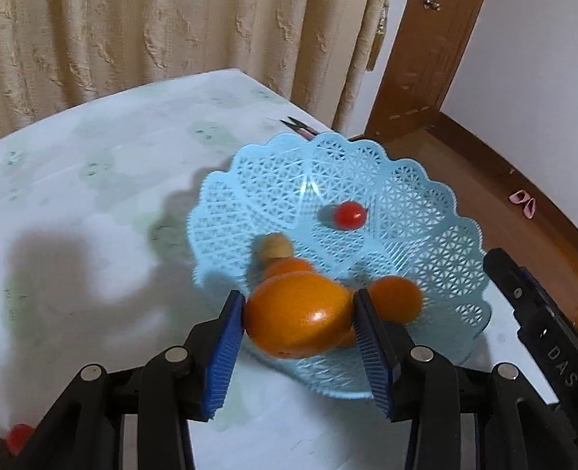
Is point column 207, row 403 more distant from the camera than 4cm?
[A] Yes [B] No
A
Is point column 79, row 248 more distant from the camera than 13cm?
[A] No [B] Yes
B
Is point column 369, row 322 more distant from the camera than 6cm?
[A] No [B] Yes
B
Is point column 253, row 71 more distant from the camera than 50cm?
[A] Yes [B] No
A
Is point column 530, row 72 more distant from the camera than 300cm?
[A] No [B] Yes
A
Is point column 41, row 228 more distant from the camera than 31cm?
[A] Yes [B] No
B
